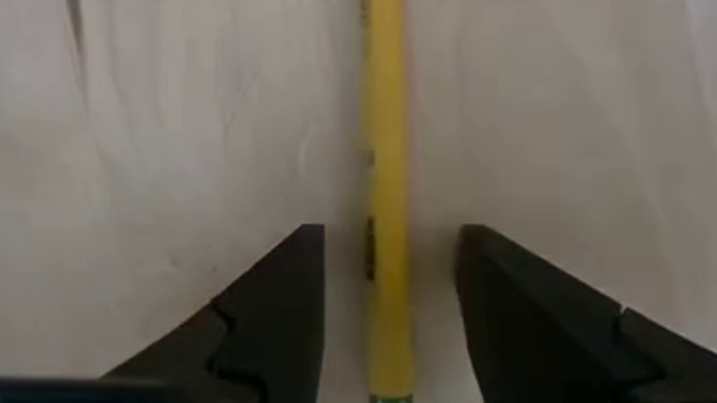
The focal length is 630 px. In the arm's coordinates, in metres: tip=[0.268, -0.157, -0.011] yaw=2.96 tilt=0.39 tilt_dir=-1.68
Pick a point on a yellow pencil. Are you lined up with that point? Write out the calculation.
Yellow pencil: pixel (380, 80)
Going straight down, the gripper lands at: (375, 254)
Offset right in the image ≈ 0.001 m
Offset up in the image ≈ 0.029 m
Image right, in the arm's axes = (cos(yaw), sin(yaw)) = (cos(2.96), sin(2.96)) = (-0.984, 0.181)
Image up, in the arm's axes = (-sin(yaw), cos(yaw)) = (-0.181, -0.984)
Move = offset right × image right + offset up × image up = 0.001 × (-0.984, 0.181) + 0.029 × (-0.181, -0.984) = (-0.006, -0.028) m
New position = tip + move = (0.268, -0.157) + (-0.006, -0.028) = (0.262, -0.185) m
Distance to move = √((-0.006)² + (-0.028)²) = 0.029 m
Lined up (within 0.02 m)? 0.029 ≥ 0.02, so no
